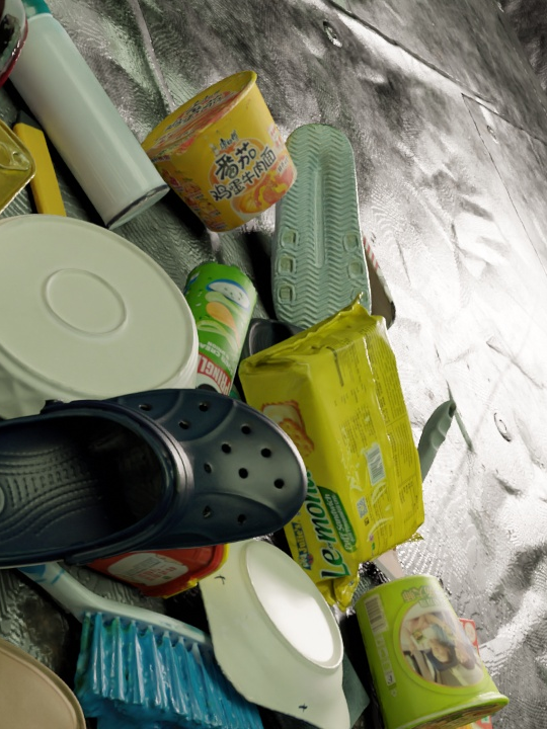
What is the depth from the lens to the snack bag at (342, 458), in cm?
81.9
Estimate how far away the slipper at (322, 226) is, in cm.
100.1
